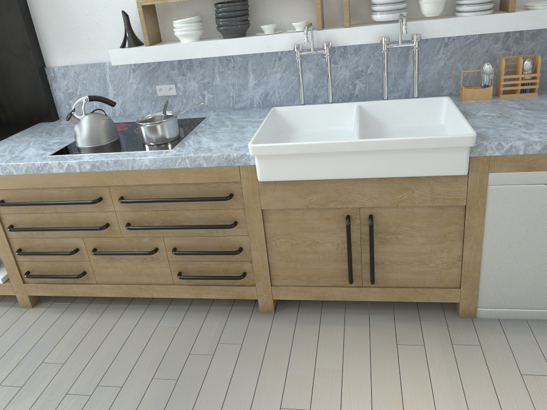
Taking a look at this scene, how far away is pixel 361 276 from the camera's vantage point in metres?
2.49

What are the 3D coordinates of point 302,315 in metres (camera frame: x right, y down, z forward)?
(0.16, 0.69, 2.63)

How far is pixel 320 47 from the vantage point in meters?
2.74

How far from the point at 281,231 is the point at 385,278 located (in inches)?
23.6

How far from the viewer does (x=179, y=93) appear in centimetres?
320

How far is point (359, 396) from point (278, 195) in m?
0.99

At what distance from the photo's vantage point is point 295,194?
92.2 inches

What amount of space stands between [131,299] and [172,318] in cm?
37

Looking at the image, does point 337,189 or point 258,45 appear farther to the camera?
point 258,45

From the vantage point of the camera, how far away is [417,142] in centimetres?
208

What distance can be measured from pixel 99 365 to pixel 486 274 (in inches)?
79.3

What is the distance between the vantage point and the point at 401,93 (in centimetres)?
296

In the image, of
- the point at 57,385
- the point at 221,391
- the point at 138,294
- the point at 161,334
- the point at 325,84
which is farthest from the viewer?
the point at 325,84

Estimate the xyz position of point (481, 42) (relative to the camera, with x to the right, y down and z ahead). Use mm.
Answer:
(1217, -865, 2769)

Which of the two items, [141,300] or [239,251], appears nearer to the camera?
[239,251]

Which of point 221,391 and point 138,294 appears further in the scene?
point 138,294

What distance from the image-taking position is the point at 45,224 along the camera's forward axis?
269cm

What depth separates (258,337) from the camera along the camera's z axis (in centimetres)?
250

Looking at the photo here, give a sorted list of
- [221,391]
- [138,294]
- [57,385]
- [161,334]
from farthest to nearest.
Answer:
[138,294]
[161,334]
[57,385]
[221,391]

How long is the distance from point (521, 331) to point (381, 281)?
71cm

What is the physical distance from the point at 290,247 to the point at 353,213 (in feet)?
1.27

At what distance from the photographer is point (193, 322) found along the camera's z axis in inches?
105

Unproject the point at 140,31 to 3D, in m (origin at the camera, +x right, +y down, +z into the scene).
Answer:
(-0.87, -1.04, 3.09)
